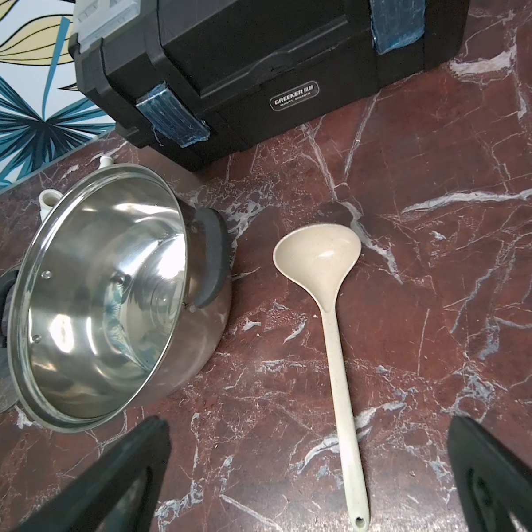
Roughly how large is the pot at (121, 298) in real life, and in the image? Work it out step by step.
Real size ≈ 25.1 cm
Opposite edges: (29, 415), (189, 206)
Apparent size = √((189 − 29)² + (415 − 206)²) = 263 px
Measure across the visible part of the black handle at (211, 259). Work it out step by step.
Real size ≈ 7.7 cm
Opposite edges: (210, 302), (213, 209)
Apparent size = √((213 − 210)² + (302 − 209)²) = 93 px
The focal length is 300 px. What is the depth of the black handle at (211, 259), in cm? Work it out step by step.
Distance from the camera = focal length × real size ÷ apparent size = 300 × 7.7 ÷ 93 = 24.8 cm
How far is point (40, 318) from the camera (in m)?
0.364
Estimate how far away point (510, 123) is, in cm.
31.0
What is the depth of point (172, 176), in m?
0.477
